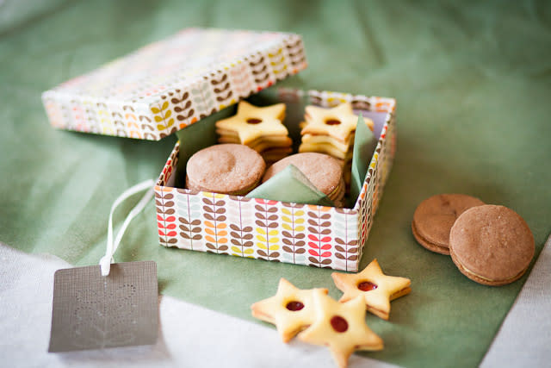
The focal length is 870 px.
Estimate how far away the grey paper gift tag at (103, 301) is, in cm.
57.1
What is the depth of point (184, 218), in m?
0.675
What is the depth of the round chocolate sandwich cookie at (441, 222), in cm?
63.3
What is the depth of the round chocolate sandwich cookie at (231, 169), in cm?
62.7
